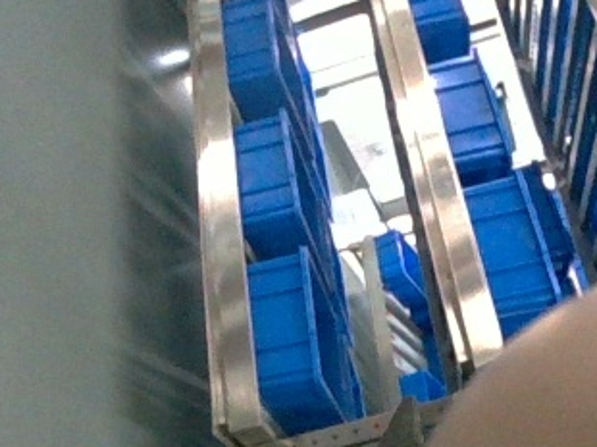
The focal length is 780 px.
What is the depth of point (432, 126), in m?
1.809
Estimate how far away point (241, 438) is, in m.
1.650
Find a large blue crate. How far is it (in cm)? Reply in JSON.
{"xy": [476, 126], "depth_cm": 183.3}
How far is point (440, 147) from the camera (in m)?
1.779
